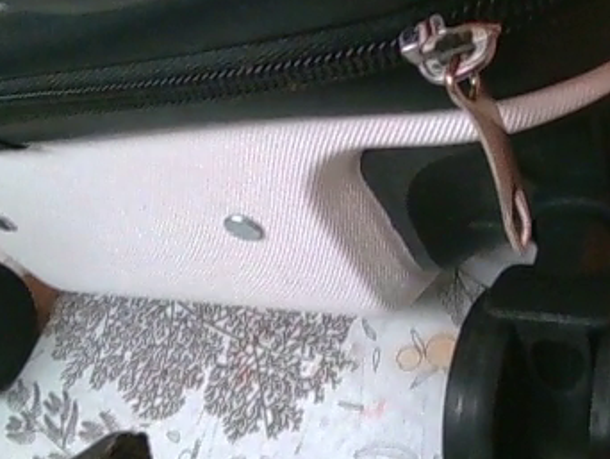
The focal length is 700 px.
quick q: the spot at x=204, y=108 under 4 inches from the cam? No.
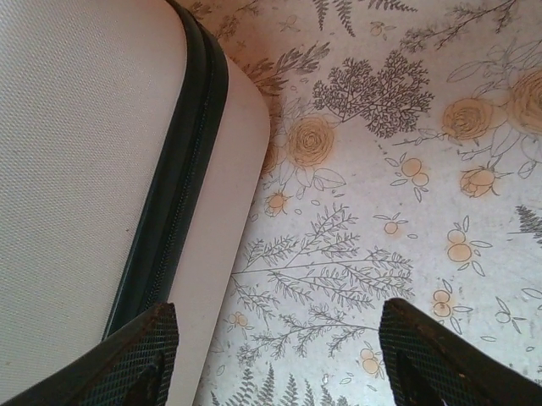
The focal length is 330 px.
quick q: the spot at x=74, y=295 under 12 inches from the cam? Yes.
